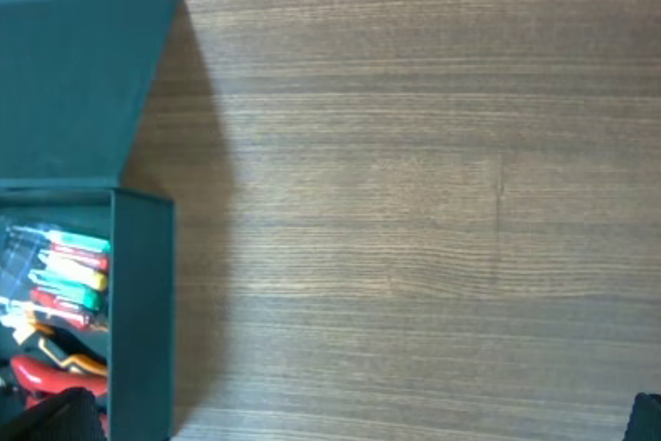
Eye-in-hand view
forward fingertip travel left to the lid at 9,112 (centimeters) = 29.3
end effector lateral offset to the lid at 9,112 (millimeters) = left 248
